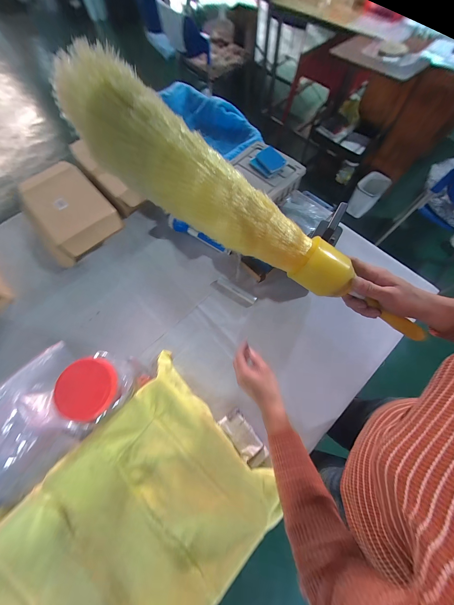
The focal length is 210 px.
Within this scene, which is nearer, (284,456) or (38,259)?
(284,456)

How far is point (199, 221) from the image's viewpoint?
27.5 cm

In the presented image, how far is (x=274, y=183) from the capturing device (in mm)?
656

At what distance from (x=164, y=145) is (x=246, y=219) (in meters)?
0.120

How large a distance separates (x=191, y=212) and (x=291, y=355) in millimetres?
465

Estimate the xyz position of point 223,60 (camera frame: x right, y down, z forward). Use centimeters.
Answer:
(-3.0, -198.9, 171.8)

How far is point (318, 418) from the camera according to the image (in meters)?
0.507

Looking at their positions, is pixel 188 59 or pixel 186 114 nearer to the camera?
pixel 186 114

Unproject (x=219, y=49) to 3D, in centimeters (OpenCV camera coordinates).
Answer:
(-5.8, -199.3, 164.7)

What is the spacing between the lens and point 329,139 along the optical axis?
162.3 centimetres

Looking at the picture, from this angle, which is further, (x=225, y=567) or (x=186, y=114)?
(x=186, y=114)

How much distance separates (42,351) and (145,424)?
0.411 metres

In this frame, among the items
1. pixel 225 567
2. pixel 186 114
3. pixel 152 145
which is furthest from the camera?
pixel 186 114

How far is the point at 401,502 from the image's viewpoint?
0.168 m

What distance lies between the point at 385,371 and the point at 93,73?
895 millimetres

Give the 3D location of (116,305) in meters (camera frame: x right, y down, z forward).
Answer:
(-0.338, 0.010, 0.639)

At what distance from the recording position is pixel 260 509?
0.370m

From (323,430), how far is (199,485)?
0.993 feet

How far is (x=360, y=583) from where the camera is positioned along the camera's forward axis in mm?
198

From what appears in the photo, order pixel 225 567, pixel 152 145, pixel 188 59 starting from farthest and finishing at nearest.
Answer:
pixel 188 59, pixel 225 567, pixel 152 145

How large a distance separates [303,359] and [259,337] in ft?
0.446

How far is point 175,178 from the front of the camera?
0.807ft

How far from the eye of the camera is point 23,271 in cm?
69.0
